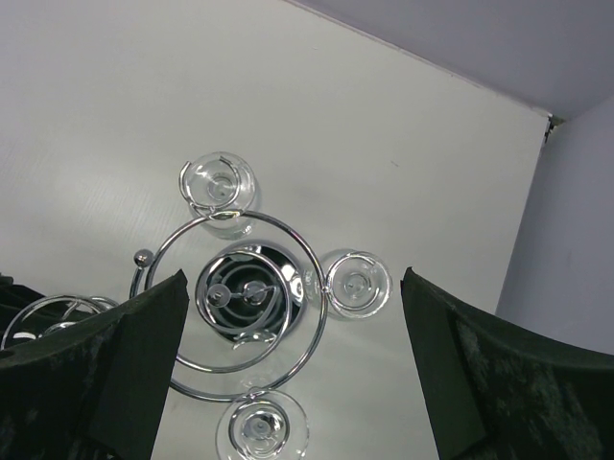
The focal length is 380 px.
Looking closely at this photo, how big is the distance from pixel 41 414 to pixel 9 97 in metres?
0.62

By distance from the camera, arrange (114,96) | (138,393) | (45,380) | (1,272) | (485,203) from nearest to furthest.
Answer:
(45,380)
(138,393)
(1,272)
(114,96)
(485,203)

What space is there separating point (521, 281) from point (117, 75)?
0.68 meters

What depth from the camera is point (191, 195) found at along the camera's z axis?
11.67 inches

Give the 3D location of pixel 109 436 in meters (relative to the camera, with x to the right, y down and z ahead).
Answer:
(-0.049, 0.050, 0.091)

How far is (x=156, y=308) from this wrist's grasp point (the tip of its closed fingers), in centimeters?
5.2

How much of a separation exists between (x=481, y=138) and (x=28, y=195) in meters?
0.67

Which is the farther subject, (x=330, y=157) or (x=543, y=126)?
(x=543, y=126)

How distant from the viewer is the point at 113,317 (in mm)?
99

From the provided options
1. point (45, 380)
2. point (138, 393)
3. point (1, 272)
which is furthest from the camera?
point (1, 272)

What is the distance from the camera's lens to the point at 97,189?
0.52m

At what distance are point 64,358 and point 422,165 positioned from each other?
0.57m

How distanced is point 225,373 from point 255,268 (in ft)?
0.47

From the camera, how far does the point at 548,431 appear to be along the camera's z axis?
0.06 meters

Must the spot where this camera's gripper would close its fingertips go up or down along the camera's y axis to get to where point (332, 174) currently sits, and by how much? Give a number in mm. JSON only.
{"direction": "up", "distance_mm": 105}

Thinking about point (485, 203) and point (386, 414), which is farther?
point (485, 203)

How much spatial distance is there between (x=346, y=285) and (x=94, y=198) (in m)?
0.40

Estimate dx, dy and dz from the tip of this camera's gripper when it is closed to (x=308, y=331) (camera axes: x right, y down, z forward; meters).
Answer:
(0.004, 0.119, 0.376)

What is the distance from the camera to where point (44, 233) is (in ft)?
1.64

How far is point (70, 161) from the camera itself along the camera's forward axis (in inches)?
20.36

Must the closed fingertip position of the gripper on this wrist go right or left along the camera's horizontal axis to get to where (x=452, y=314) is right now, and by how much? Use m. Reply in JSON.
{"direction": "right", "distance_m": 0.044}

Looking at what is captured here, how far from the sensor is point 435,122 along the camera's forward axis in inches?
23.51

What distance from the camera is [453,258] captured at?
22.36 inches

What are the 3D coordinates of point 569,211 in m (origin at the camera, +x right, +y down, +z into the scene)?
(0.377, -0.030, 0.541)

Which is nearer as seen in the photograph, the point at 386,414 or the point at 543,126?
the point at 386,414

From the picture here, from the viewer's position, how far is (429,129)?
59.4cm

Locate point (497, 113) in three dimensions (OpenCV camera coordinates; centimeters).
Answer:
(30.9, -19.5, 61.4)
